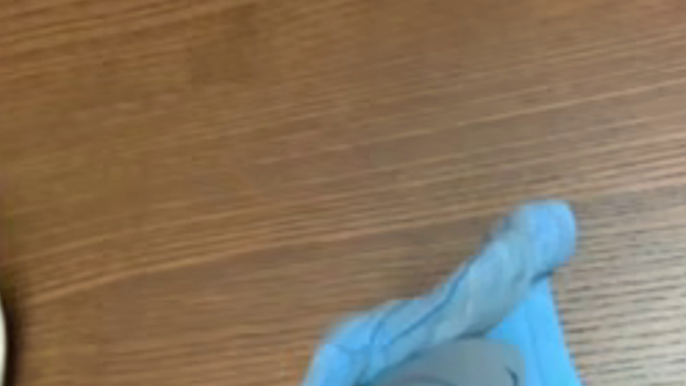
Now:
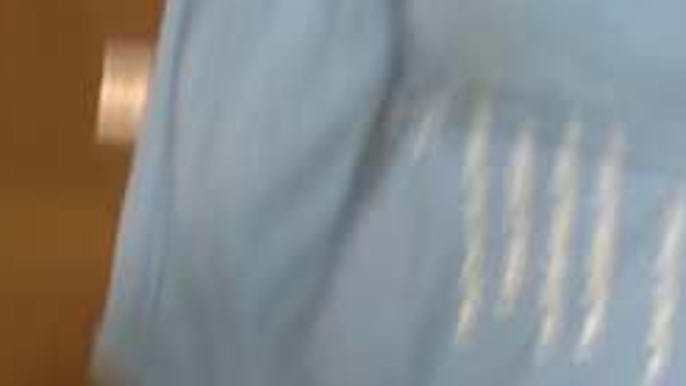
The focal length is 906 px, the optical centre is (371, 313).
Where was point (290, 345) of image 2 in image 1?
out of view
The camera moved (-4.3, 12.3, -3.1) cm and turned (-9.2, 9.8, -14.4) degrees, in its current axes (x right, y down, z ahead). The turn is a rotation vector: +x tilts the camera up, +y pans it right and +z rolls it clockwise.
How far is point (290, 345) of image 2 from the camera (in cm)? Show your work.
Same point in image 1: out of view, so can't triangulate
Estimated depth ≈ 42.4 cm
